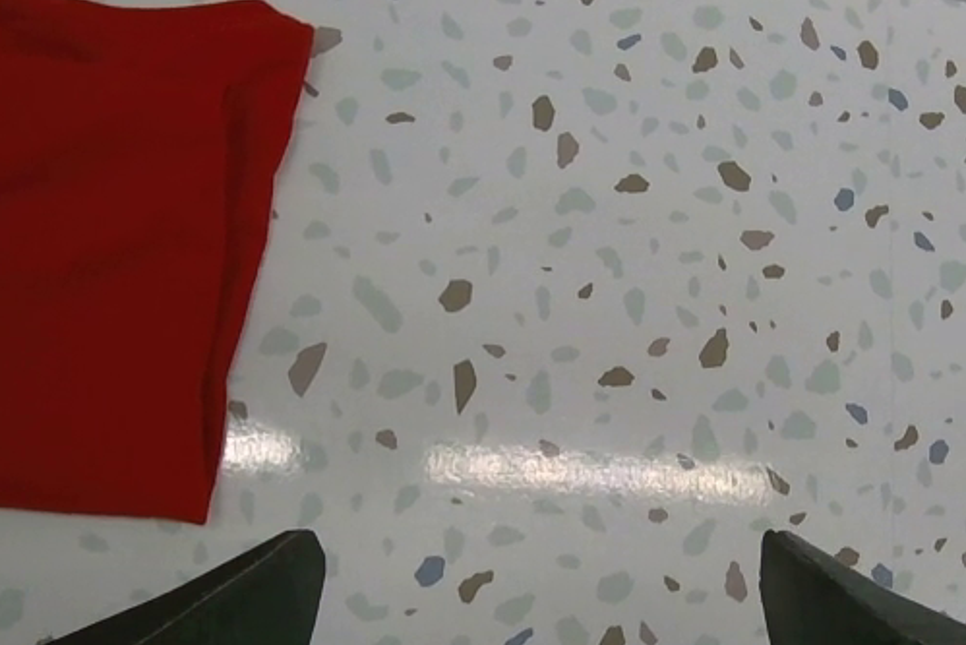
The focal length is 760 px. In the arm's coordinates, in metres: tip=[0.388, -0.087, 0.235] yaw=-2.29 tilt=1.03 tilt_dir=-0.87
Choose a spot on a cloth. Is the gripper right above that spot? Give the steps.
Cloth: at (117, 134)
Spot straight below the gripper: (449, 547)
Gap right in the image ≈ -0.147 m
Gap up in the image ≈ 0.173 m
Image right, in the arm's axes = (cos(yaw), sin(yaw)) = (cos(-2.29), sin(-2.29)) = (-0.659, -0.752)
Image up, in the arm's axes = (-sin(yaw), cos(yaw)) = (0.752, -0.659)
Move = gap right × image right + gap up × image up = -0.147 × (-0.659, -0.752) + 0.173 × (0.752, -0.659) = (0.227, -0.003) m
Goal = tip + move = (0.388, -0.087) + (0.227, -0.003) = (0.615, -0.090) m
Length of the move = √(0.227² + (-0.003)²) = 0.227 m
Lined up (within 0.02 m)? 0.227 ≥ 0.02, so no
